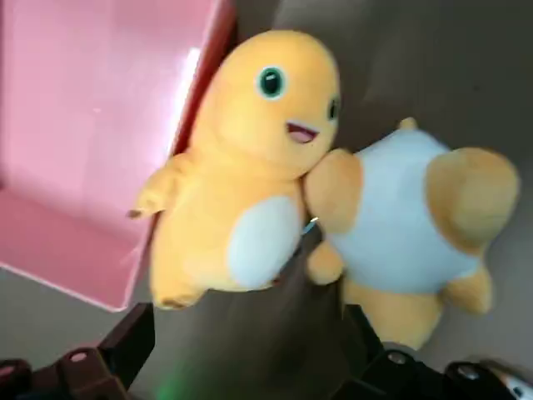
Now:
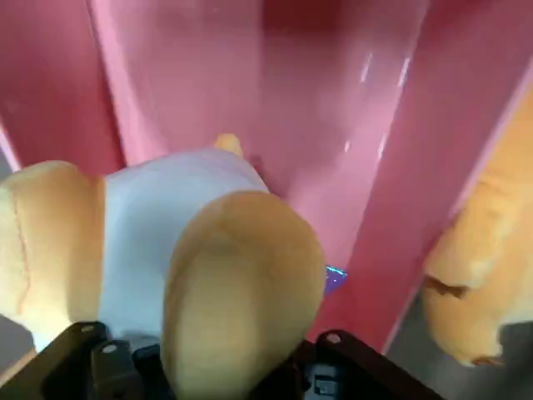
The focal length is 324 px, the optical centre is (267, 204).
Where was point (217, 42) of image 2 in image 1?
[83, 16]
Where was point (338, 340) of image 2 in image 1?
on the gripper
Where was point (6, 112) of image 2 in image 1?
out of view
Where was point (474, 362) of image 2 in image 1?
[164, 303]
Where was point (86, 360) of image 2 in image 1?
on the gripper
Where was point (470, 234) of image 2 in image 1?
[157, 176]
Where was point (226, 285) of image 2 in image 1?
out of view
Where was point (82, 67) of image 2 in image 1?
out of view
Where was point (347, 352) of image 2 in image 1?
on the gripper
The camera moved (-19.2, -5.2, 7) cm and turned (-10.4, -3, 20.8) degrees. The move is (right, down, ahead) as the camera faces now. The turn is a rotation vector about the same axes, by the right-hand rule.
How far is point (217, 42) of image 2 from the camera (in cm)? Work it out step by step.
In image 1: (83, 16)
Lens distortion: small
Corrected for the turn = (83, 16) rotated by (10.4, 3, -20.8) degrees = (17, 23)
Shift in x = 17 − 217 = -200 px
Pixels from centre = 17 − 267 = -250 px
Depth = (focal length × move right − pixels from centre × move ahead) ÷ shift = (324 × (-19.2) − (-250) × 7) ÷ (-200) = (-6220.8 − (-1750)) ÷ (-200) = -4470.8 ÷ (-200) = 22.4 cm
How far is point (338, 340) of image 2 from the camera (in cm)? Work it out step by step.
In image 1: it moves with the camera, so can't triangulate
Depth by eye ≈ 10.5 cm
